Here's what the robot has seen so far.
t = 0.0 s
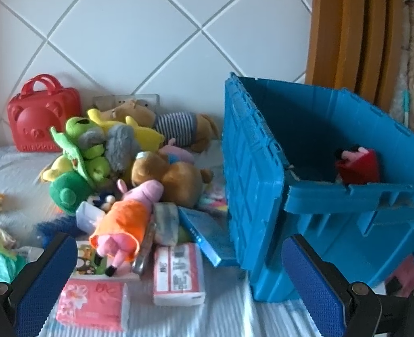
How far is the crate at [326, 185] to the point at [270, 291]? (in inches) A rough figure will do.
10
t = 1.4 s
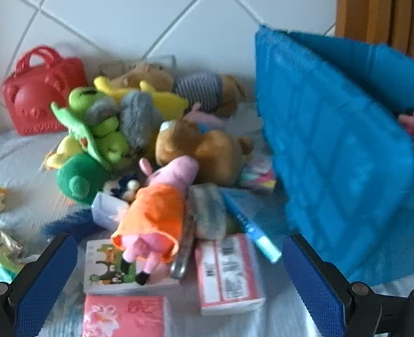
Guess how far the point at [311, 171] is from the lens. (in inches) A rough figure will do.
11
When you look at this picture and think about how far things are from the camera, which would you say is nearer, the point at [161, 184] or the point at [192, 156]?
point at [161, 184]
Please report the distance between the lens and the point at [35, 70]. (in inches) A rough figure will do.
23
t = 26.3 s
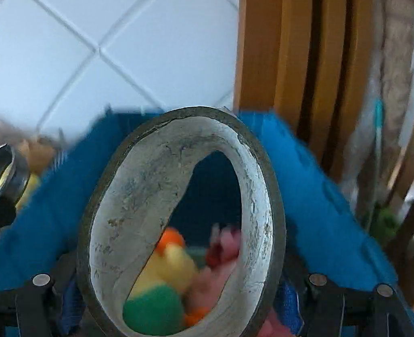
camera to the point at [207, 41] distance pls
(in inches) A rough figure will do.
28
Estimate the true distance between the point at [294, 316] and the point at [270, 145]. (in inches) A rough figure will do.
20
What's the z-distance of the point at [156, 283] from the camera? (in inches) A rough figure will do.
9
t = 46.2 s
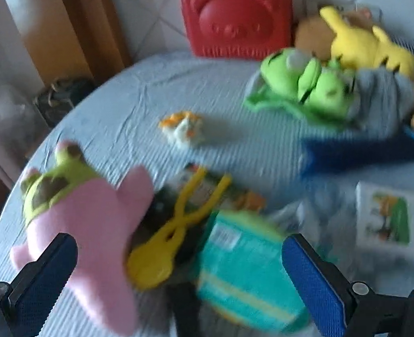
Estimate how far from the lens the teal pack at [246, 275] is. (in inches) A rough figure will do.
9
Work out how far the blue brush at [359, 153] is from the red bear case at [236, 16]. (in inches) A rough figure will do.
17
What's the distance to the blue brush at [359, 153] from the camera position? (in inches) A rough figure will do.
14
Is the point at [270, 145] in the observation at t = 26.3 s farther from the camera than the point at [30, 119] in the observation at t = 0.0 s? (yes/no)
no
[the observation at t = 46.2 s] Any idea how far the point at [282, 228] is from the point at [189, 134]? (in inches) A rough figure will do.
9
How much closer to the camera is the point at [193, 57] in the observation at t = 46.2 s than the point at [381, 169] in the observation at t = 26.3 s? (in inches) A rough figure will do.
8
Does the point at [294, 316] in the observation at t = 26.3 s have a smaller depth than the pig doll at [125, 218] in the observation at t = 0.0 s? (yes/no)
yes
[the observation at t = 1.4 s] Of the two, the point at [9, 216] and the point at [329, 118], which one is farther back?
point at [9, 216]
